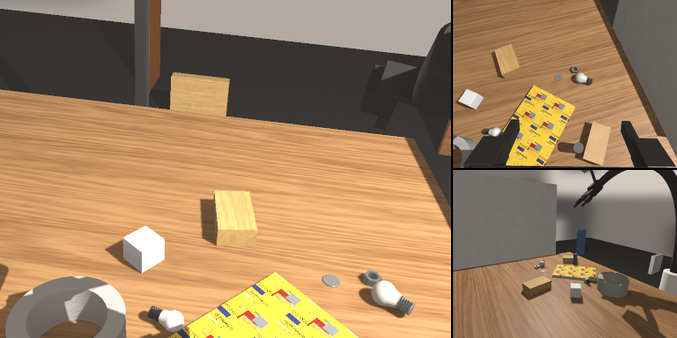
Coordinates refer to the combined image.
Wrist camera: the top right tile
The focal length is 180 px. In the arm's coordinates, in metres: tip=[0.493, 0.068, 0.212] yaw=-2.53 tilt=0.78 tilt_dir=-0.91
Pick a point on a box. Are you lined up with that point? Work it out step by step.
Box: at (596, 143)
Spot straight below the gripper: (576, 145)
Error right in the picture ≈ 0.046 m
Error up in the picture ≈ 0.004 m
Picture right, in the arm's axes = (cos(yaw), sin(yaw)) = (cos(-2.53), sin(-2.53)) = (-0.819, -0.574)
Picture up, in the arm's axes = (-sin(yaw), cos(yaw)) = (0.574, -0.819)
Move = error right * picture right + error up * picture up = 0.046 * (-0.819, -0.574) + 0.004 * (0.574, -0.819) = (-0.035, -0.030) m
Goal = tip + move = (0.493, 0.068) + (-0.035, -0.030) = (0.458, 0.038) m
Length of the move = sqrt((-0.035)^2 + (-0.030)^2) = 0.046 m
Lined up (within 0.02 m)? 0.046 >= 0.02, so no
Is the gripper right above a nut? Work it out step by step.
Nut: at (574, 68)
Spot straight below the gripper: (576, 145)
Error right in the picture ≈ -0.007 m
Error up in the picture ≈ 0.210 m
Picture right, in the arm's axes = (cos(yaw), sin(yaw)) = (cos(-2.53), sin(-2.53)) = (-0.819, -0.574)
Picture up, in the arm's axes = (-sin(yaw), cos(yaw)) = (0.574, -0.819)
Move = error right * picture right + error up * picture up = -0.007 * (-0.819, -0.574) + 0.210 * (0.574, -0.819) = (0.126, -0.168) m
Goal = tip + move = (0.493, 0.068) + (0.126, -0.168) = (0.619, -0.100) m
Length of the move = sqrt(0.126^2 + (-0.168)^2) = 0.210 m
Lined up (within 0.02 m)? 0.210 >= 0.02, so no
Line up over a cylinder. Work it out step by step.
Cylinder: at (578, 148)
Spot straight below the gripper: (576, 145)
Error right in the picture ≈ 0.005 m
Error up in the picture ≈ -0.006 m
Picture right, in the arm's axes = (cos(yaw), sin(yaw)) = (cos(-2.53), sin(-2.53)) = (-0.819, -0.574)
Picture up, in the arm's axes = (-sin(yaw), cos(yaw)) = (0.574, -0.819)
Move = error right * picture right + error up * picture up = 0.005 * (-0.819, -0.574) + (-0.006) * (0.574, -0.819) = (-0.008, 0.002) m
Goal = tip + move = (0.493, 0.068) + (-0.008, 0.002) = (0.485, 0.070) m
Length of the move = sqrt((-0.008)^2 + 0.002^2) = 0.008 m
Already lined up (within 0.02 m)? 0.008 < 0.02, so yes
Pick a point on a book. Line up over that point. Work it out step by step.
Book: at (538, 127)
Spot straight below the gripper: (576, 145)
Error right in the picture ≈ -0.095 m
Error up in the picture ≈ 0.042 m
Picture right, in the arm's axes = (cos(yaw), sin(yaw)) = (cos(-2.53), sin(-2.53)) = (-0.819, -0.574)
Picture up, in the arm's axes = (-sin(yaw), cos(yaw)) = (0.574, -0.819)
Move = error right * picture right + error up * picture up = -0.095 * (-0.819, -0.574) + 0.042 * (0.574, -0.819) = (0.102, 0.020) m
Goal = tip + move = (0.493, 0.068) + (0.102, 0.020) = (0.595, 0.088) m
Length of the move = sqrt(0.102^2 + 0.020^2) = 0.104 m
Already lined up (within 0.02 m)? 0.104 >= 0.02, so no
